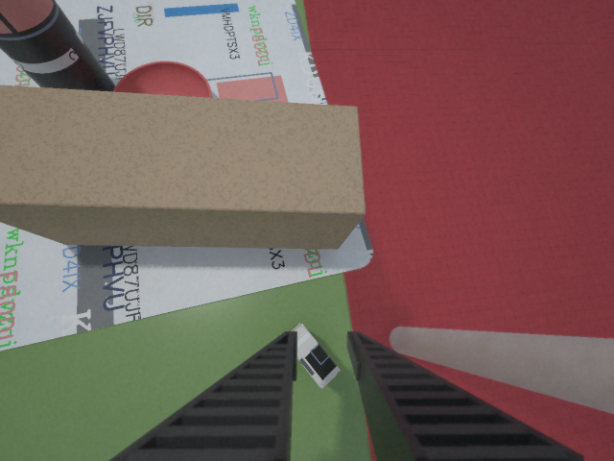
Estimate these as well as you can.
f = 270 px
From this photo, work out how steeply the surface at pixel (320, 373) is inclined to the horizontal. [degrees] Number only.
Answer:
0
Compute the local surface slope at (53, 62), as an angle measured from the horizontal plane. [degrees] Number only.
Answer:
90
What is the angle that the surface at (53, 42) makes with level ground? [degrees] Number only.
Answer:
90
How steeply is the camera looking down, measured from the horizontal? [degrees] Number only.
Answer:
71
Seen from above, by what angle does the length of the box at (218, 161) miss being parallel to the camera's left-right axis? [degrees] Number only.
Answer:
0
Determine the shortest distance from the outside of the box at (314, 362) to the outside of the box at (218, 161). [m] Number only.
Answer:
0.06
